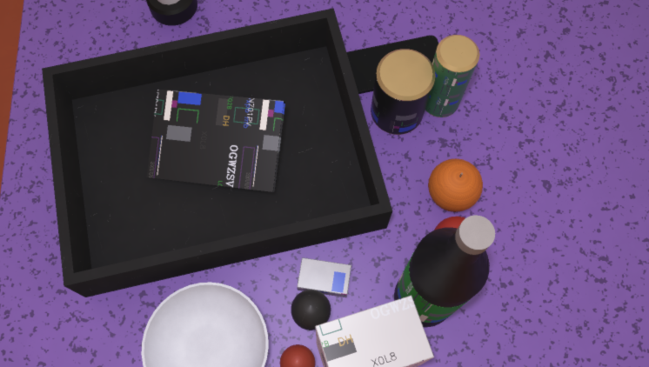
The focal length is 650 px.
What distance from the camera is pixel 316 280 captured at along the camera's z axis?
81.7 cm

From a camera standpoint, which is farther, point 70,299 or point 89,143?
point 89,143

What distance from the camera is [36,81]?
93.6 cm

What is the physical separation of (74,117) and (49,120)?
82 mm

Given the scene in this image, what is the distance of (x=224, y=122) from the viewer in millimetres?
859

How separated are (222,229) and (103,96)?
26.7 cm

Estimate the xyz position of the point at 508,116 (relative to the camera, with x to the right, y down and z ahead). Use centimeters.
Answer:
(25.8, -9.3, 91.9)

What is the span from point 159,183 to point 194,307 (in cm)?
18.0

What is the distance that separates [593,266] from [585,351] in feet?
0.360

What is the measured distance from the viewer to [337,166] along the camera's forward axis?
35.00 inches

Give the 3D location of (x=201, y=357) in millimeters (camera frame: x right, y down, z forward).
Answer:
(-152, 215, 800)

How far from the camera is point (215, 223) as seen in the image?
0.860 meters

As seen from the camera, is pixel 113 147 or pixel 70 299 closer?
pixel 70 299

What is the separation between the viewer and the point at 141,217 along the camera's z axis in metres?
0.862

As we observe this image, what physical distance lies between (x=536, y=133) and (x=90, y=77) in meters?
0.620

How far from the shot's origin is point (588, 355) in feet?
2.651

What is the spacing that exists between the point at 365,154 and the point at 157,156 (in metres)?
0.281

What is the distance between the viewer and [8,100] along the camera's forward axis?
1606 mm

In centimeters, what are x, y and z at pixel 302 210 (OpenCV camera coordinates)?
(-3.0, 3.7, 86.7)

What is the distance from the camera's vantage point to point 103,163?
889 mm
